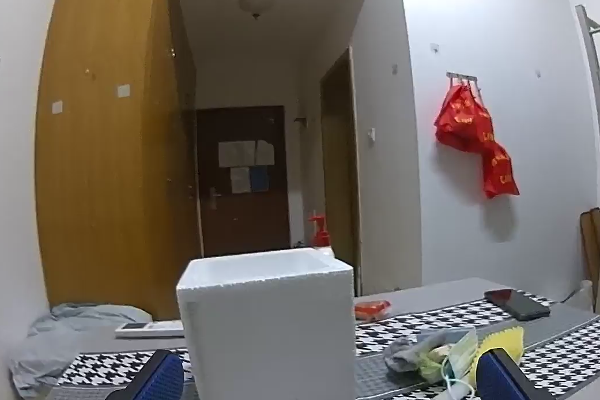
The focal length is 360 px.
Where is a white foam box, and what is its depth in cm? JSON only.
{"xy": [270, 321], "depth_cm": 33.5}
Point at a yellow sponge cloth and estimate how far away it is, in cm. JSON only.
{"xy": [510, 339], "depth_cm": 41.3}
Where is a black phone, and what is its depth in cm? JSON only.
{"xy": [520, 305], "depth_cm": 62.4}
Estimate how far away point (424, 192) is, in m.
1.652
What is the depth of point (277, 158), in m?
4.047
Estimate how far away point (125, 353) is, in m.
0.520
